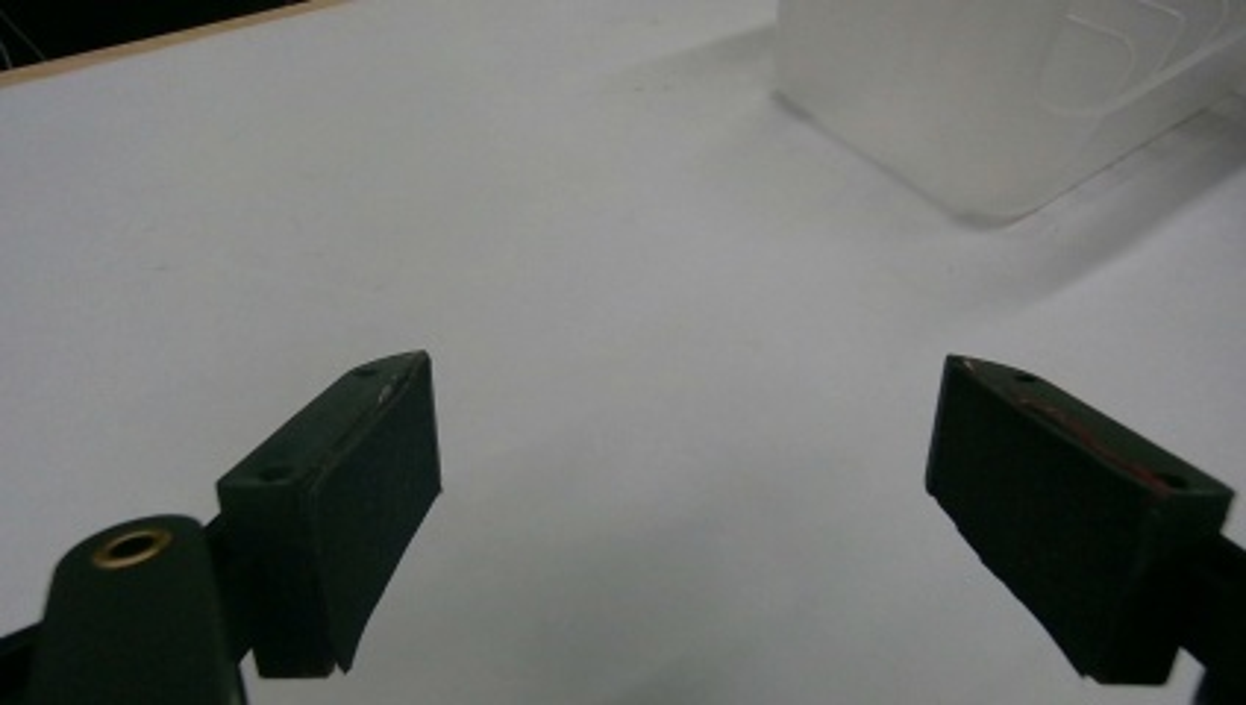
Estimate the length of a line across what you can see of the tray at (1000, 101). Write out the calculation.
Physical size ~ 16.3 cm
Opposite edges: (800, 111), (1197, 111)
Size in the image = 1197 - 800 = 397 px
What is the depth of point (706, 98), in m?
0.295
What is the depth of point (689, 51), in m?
0.323
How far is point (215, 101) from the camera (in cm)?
30.0
